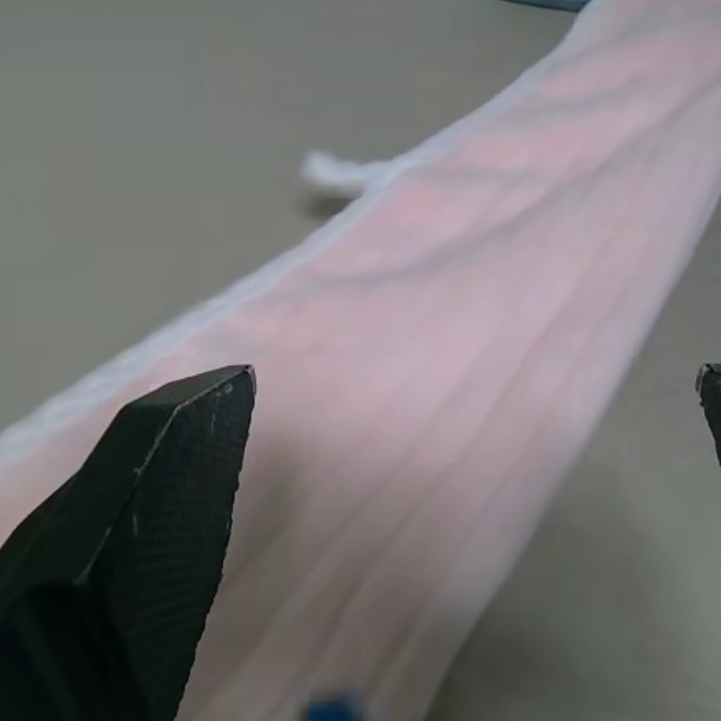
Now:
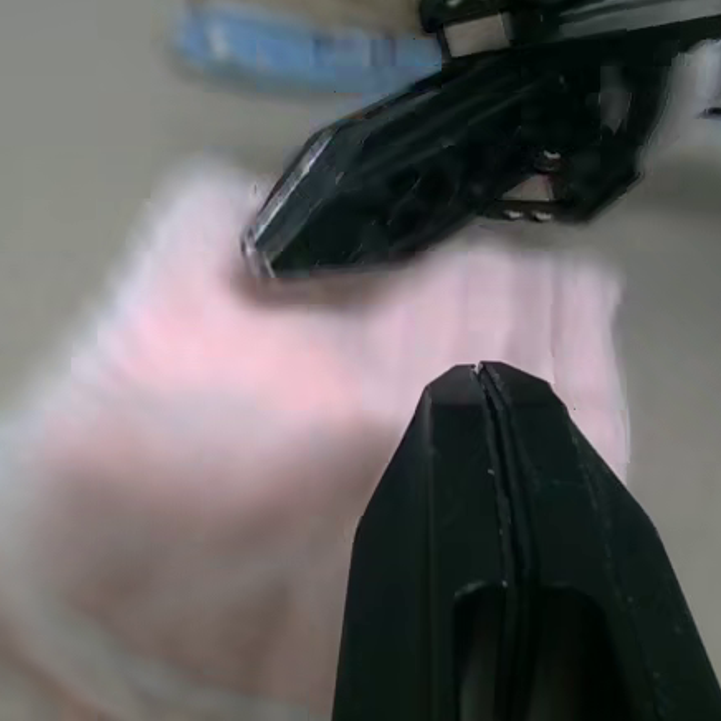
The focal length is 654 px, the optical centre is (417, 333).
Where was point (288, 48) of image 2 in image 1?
out of view
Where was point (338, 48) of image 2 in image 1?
out of view
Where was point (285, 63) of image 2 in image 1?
out of view
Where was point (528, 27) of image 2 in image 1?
out of view
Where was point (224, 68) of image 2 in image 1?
out of view
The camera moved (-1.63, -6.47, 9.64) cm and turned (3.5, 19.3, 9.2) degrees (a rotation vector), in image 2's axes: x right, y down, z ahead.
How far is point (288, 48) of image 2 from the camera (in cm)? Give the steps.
Match in image 1: out of view, so can't triangulate
Depth by eye ≈ 33.8 cm
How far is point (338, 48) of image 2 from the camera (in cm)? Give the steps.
Match in image 1: out of view, so can't triangulate
Depth by eye ≈ 33.7 cm
